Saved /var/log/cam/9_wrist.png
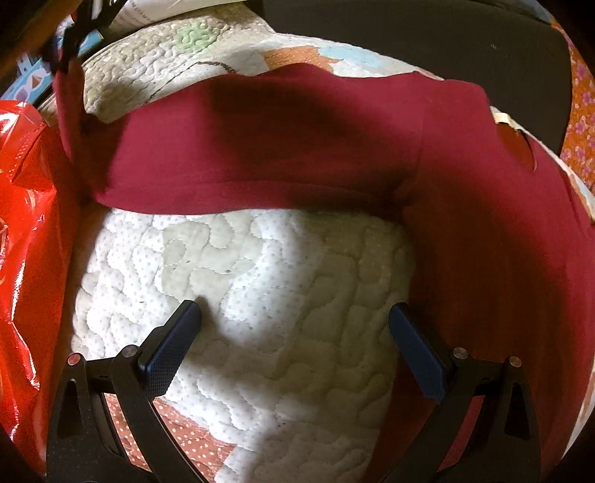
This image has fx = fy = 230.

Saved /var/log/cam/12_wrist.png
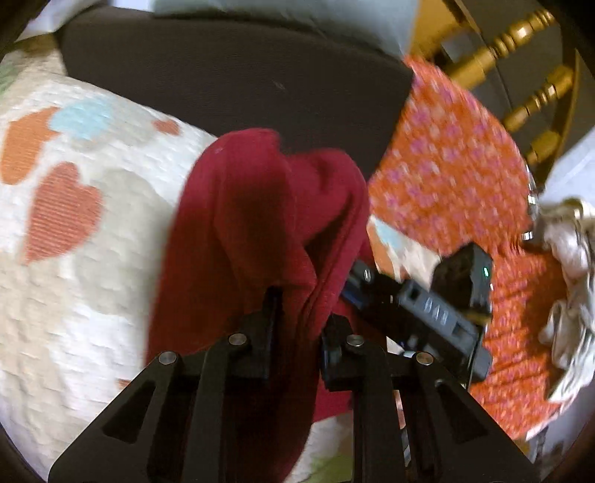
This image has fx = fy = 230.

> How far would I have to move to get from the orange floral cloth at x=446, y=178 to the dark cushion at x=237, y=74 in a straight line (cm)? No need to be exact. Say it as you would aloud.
forty centimetres
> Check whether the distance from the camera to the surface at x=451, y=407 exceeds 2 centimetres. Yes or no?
yes
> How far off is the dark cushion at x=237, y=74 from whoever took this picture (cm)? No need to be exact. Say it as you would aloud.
twenty-two centimetres
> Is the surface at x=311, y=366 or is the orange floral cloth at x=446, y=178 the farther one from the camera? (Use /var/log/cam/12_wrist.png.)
the orange floral cloth at x=446, y=178
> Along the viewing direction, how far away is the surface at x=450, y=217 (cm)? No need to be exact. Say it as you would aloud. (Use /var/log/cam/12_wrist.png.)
forty-six centimetres
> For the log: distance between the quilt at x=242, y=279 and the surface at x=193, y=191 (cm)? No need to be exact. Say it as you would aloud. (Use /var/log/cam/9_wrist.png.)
six centimetres
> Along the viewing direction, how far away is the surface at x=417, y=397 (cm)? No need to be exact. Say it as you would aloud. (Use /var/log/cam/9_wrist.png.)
nine centimetres
